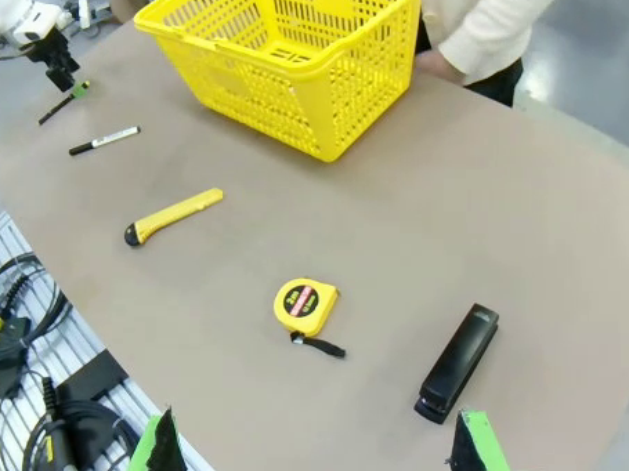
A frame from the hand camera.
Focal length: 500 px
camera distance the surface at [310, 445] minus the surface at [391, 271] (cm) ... -9.2
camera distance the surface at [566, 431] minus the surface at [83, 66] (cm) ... -57.0
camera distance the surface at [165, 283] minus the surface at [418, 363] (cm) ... 11.7
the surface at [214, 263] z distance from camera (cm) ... 60.3
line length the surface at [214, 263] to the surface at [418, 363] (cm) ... 27.2
